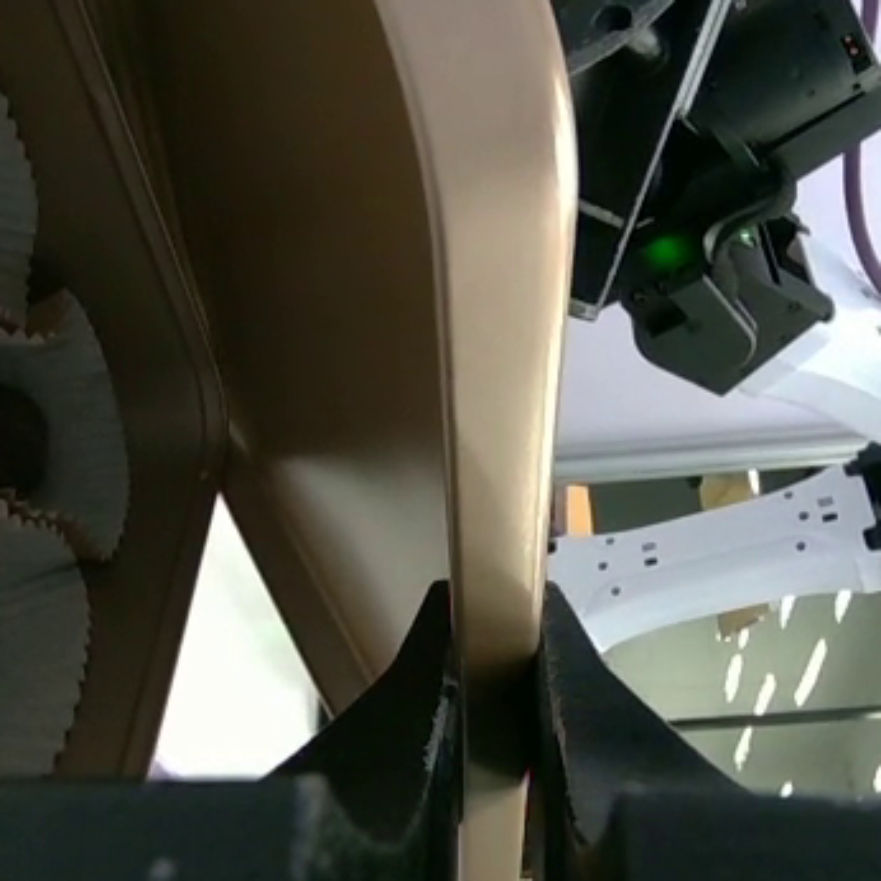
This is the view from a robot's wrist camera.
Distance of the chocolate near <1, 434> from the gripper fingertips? About 16.2 cm.
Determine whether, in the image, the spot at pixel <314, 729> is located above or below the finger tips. Below.
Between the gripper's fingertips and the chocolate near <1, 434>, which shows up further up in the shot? The chocolate near <1, 434>.
